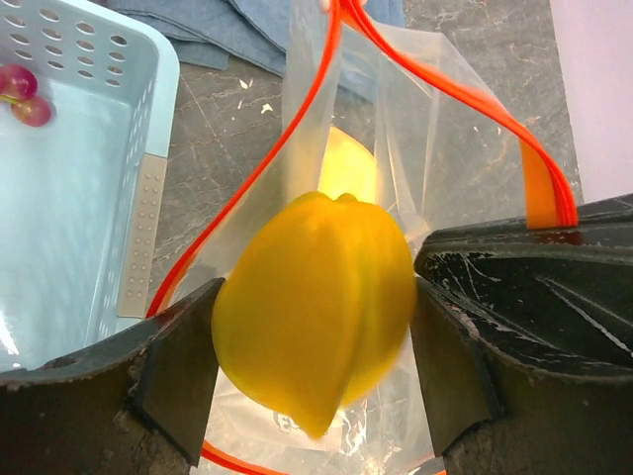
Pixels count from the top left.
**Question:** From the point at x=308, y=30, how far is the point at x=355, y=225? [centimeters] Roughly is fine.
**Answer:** 26cm

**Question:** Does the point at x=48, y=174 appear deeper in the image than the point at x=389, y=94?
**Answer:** no

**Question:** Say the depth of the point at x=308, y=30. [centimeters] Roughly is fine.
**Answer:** 31cm

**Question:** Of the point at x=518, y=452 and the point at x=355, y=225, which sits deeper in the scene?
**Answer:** the point at x=355, y=225

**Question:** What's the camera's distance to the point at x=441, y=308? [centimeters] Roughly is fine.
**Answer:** 11cm

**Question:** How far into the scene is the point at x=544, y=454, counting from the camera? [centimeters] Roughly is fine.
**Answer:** 6cm

